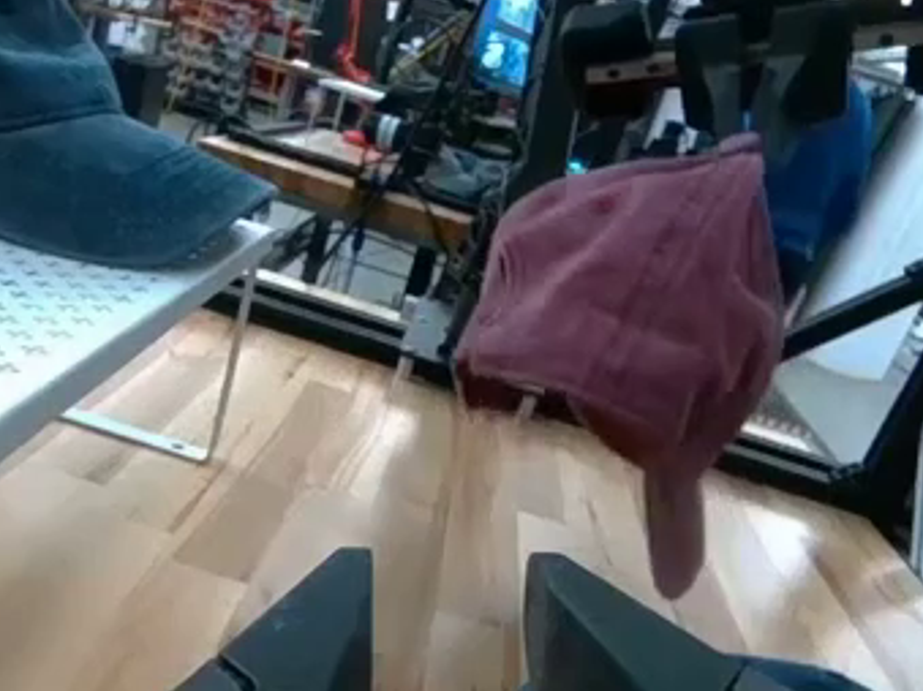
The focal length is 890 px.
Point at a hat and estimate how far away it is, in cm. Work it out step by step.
Pixel: (627, 319)
Edge pixels: (485, 283), (765, 387)
Size in the image = sqrt((765 - 485)^2 + (387 - 283)^2) = 299 px
Actual size: about 12.7 cm
Depth = focal length * actual size / size in the image = 890 * 12.7 / 299 = 37.8 cm
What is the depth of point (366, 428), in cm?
62.4
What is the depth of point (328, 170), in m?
1.902
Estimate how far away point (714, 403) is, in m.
0.348
